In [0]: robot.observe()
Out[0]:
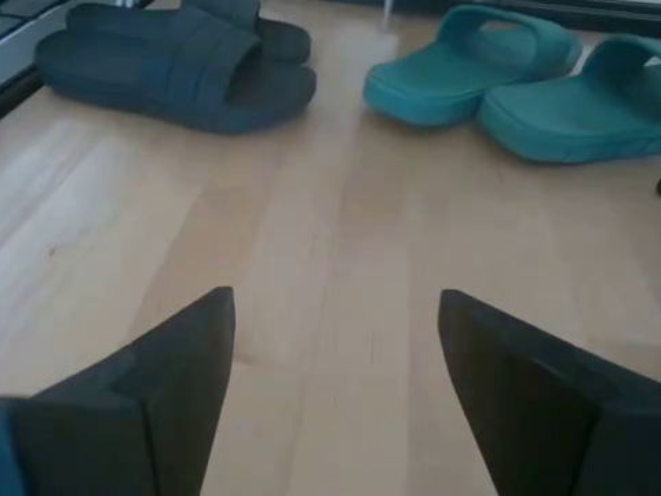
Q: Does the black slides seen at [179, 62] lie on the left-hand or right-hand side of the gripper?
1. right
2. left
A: 2
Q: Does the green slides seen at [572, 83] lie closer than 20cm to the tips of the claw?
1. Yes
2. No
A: 2
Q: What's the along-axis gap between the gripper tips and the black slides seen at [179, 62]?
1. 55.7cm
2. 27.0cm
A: 2
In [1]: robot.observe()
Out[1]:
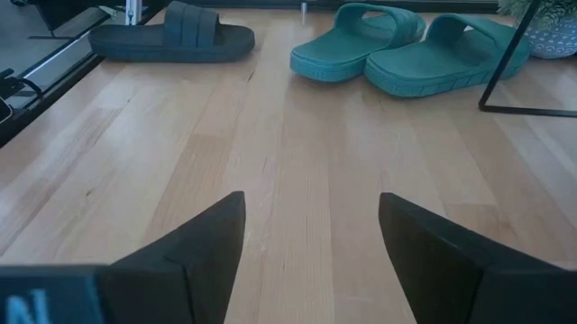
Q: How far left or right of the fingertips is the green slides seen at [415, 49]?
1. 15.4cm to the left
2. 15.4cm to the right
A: 2
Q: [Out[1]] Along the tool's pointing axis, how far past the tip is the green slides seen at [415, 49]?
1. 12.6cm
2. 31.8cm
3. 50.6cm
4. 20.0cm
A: 2
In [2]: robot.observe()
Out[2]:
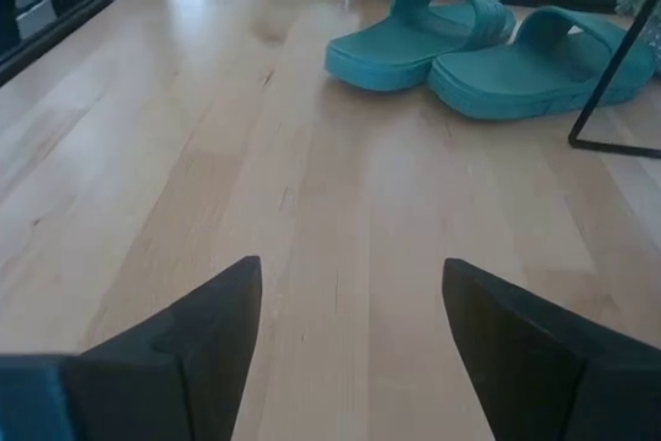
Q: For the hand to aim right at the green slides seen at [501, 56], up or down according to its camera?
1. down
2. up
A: 2
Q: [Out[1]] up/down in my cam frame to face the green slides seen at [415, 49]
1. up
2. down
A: 1
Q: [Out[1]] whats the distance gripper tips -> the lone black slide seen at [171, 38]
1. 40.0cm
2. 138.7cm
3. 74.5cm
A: 1
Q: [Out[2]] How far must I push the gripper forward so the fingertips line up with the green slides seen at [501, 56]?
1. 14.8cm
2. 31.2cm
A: 2
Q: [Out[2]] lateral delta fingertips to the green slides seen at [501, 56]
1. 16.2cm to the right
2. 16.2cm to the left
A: 1
